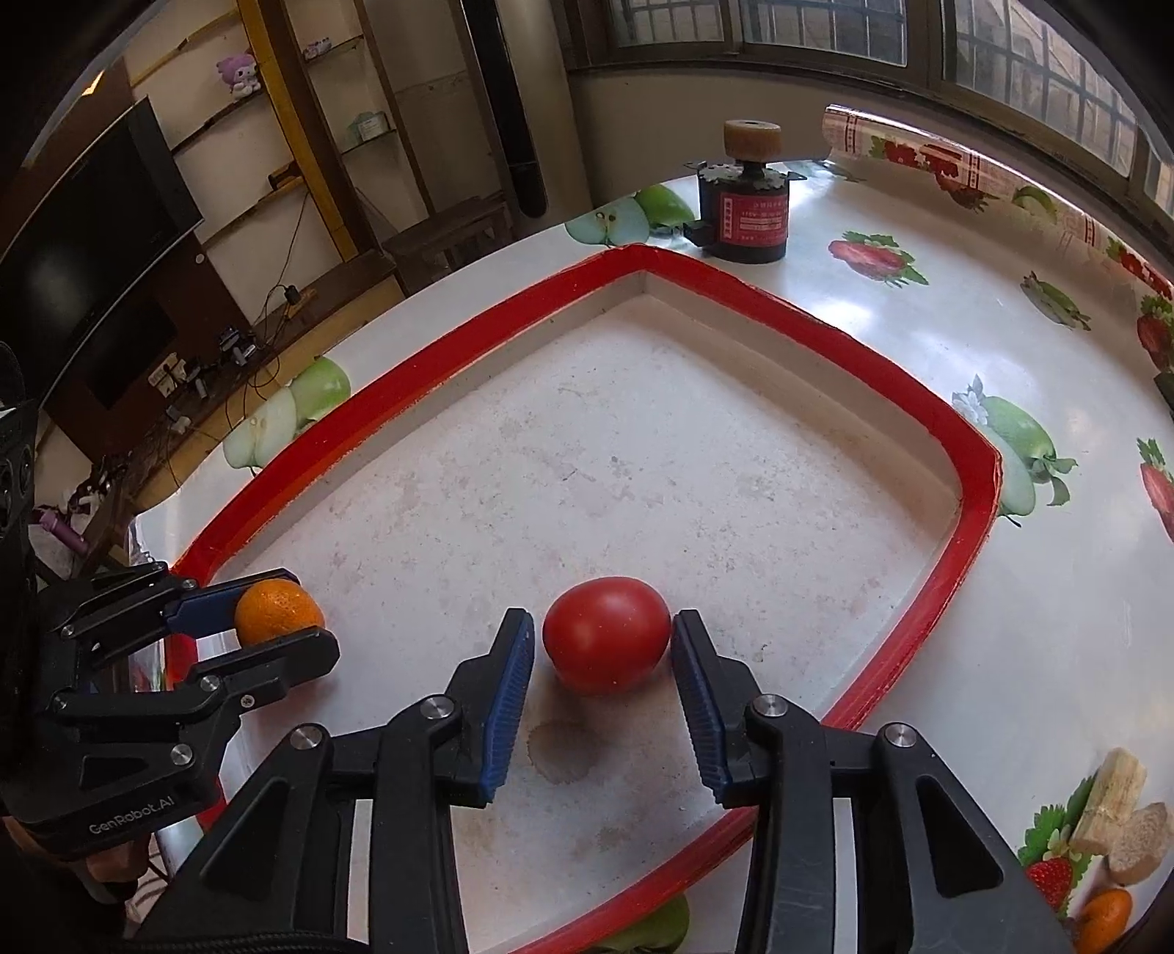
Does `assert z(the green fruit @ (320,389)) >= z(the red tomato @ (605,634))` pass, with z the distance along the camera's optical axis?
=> Yes.
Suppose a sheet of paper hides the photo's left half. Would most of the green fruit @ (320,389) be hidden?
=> Yes.
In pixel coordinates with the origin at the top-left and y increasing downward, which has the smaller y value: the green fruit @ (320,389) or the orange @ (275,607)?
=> The green fruit.
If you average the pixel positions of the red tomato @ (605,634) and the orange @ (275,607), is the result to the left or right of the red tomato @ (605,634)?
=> Left.
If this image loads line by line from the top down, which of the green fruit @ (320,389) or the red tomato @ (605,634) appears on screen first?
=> The green fruit.
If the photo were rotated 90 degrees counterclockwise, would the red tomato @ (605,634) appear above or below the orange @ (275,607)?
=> Above.
